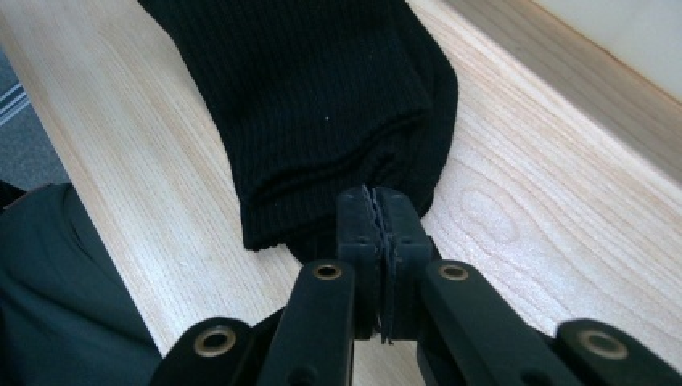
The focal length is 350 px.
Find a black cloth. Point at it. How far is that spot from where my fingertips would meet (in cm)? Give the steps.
Where the fingertips would meet: at (367, 219), depth: about 11.2 cm
Black cloth: at (322, 74), depth: about 12.0 cm
Ahead = object depth - fingertip depth = 12.0 - 11.2 = 0.8 cm
Right of the fingertips: about -1.5 cm
Down from the fingertips: about -4.9 cm
Distance = sqrt(ahead^2 + right^2 + down^2) = sqrt(0.8^2 + (-1.5)^2 + (-4.9)^2) = 5.2 cm
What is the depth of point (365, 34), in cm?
11.7
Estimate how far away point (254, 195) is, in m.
0.11
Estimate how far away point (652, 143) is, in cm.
12.5
